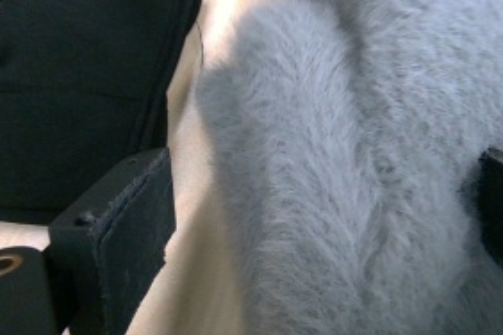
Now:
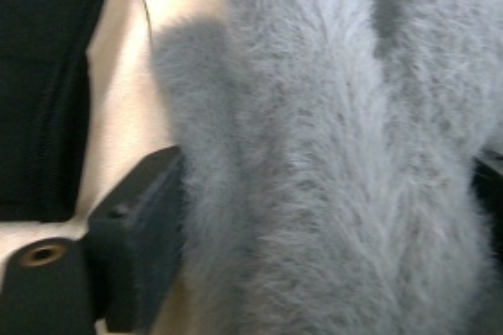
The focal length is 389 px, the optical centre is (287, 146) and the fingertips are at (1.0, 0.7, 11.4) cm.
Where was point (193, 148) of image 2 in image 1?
[236, 173]
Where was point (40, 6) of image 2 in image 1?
[132, 55]
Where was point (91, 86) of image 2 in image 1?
[168, 118]
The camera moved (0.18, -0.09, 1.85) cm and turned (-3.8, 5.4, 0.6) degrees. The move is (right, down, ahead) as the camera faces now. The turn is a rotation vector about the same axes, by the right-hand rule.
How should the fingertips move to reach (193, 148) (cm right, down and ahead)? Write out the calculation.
Match in image 1: (236, 173)
Lens distortion: small
Without the rotation = (236, 173) rotated by (3.8, -5.4, -0.6) degrees = (198, 148)
Shift in x = 198 − 193 = 5 px, too small to triangulate
Depth ≈ 9.2 cm
Right of the camera = (x − centre x) × depth / focal length = (193 − 287) × 9.2 / 389 = -2.2 cm
Down from the camera = (y − centre y) × depth / focal length = (148 − 146) × 9.2 / 389 = 0.0 cm
Offset = (right, down, depth) − fingertips = (-2.2, 0.0, 9.2) − (1.0, 0.7, 11.4) = (-3.2, -0.7, -2.2) cm
Between the fingers? maybe
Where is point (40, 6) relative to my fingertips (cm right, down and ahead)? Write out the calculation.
Match in image 1: (132, 55)
Lens distortion: small
Without the rotation = (132, 55) rotated by (3.8, -5.4, -0.6) degrees = (83, 25)
Shift in x = 83 − 40 = 43 px
Pixels from centre = 83 − 287 = -204 px
Depth = (focal length × move right − pixels from centre × move ahead) / shift = (389 × 0.18 − (-204) × 1.85) / 43 = (70.02 − (-377.4)) / 43 = 447.42 / 43 = 10.4 cm
Right of the camera = (x − centre x) × depth / focal length = (40 − 287) × 10.4 / 389 = -6.6 cm
Down from the camera = (y − centre y) × depth / focal length = (6 − 146) × 10.4 / 389 = -3.7 cm
Offset = (right, down, depth) − fingertips = (-6.6, -3.7, 10.4) − (1.0, 0.7, 11.4) = (-7.6, -4.4, -1.0) cm
Between the fingers? no
